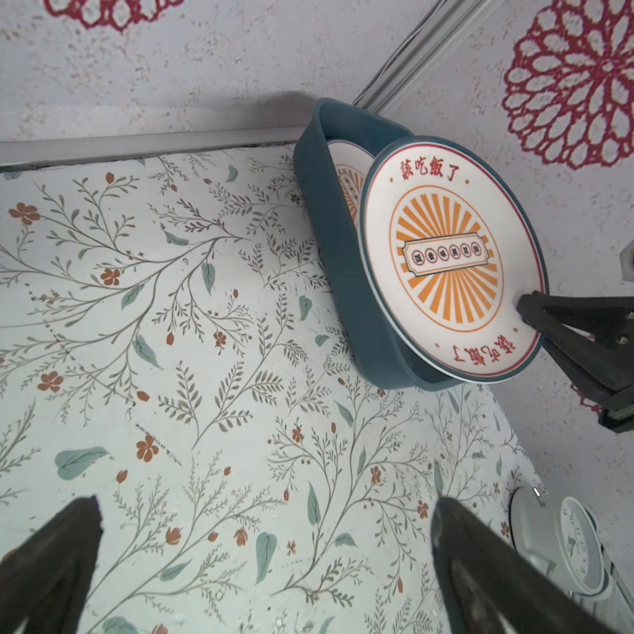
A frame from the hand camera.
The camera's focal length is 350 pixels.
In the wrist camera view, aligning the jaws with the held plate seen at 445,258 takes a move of 14.3 centimetres to the right and 0.3 centimetres up.
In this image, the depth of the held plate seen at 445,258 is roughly 27.1 centimetres.
